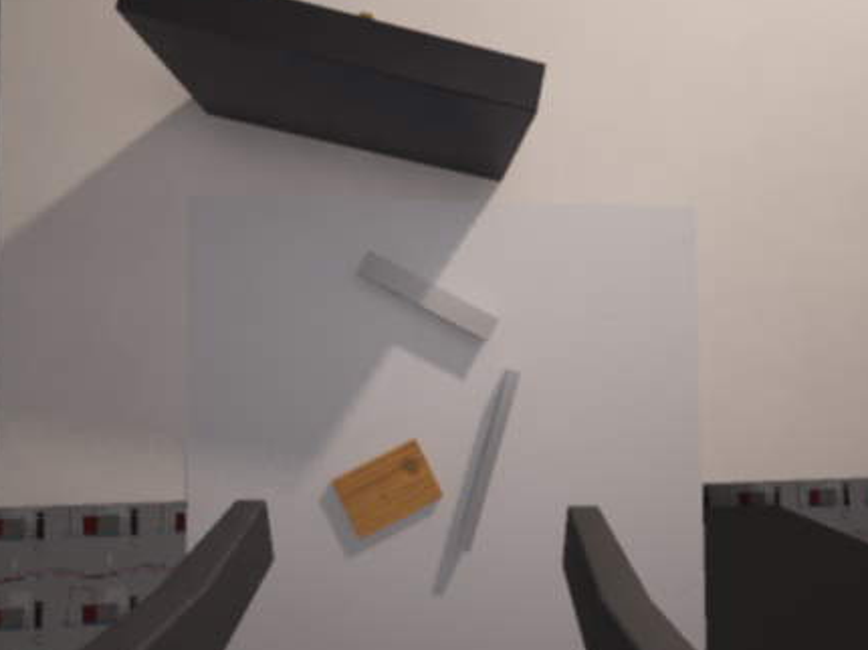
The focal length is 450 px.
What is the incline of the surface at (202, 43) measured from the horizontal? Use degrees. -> 90°
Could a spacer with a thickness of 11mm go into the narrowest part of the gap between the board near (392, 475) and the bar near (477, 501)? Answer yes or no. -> Yes
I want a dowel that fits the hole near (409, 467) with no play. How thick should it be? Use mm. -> 16mm
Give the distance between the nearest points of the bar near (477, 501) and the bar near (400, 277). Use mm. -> 29mm
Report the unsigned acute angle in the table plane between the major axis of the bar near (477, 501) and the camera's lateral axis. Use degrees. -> 73°
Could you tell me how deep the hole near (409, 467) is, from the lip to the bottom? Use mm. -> 5mm
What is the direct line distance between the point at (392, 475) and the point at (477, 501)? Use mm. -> 72mm
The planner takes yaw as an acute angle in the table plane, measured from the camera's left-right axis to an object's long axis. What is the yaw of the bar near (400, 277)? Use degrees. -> 28°
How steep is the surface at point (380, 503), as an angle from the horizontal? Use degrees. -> 1°
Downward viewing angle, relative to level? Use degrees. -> 86°
